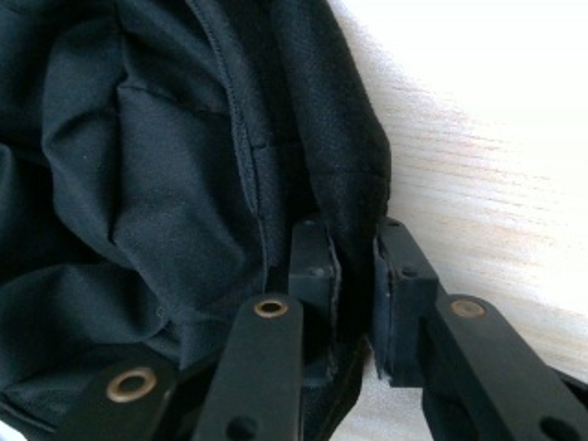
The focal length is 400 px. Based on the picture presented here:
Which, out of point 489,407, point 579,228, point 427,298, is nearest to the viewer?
point 489,407

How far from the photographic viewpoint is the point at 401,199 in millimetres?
136

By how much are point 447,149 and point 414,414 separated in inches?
3.82

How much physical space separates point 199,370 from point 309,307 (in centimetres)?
2.3

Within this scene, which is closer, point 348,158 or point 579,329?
point 348,158

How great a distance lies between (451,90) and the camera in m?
0.123

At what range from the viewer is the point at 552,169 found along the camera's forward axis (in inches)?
4.54

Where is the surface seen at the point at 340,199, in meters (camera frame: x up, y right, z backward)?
(0.005, 0.011, -0.093)

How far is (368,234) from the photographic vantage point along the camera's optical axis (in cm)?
9.4

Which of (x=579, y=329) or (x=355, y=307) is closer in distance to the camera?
(x=355, y=307)

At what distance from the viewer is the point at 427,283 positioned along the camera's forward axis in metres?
0.073

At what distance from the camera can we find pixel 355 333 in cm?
9.3

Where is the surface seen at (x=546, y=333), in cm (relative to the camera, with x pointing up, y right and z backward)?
(-3.6, 8.1, -12.4)

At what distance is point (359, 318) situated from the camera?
93 millimetres

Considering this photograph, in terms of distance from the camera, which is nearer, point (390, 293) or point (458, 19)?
point (390, 293)

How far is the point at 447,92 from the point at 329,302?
0.278ft

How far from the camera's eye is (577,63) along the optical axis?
0.355 ft

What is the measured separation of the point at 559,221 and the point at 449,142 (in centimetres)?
4.1

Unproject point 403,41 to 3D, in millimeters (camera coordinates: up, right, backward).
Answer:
(58, 35, -127)

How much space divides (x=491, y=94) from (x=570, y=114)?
0.073ft

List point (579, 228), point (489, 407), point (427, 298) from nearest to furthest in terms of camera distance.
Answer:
point (489, 407) < point (427, 298) < point (579, 228)

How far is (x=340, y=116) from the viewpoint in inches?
3.61
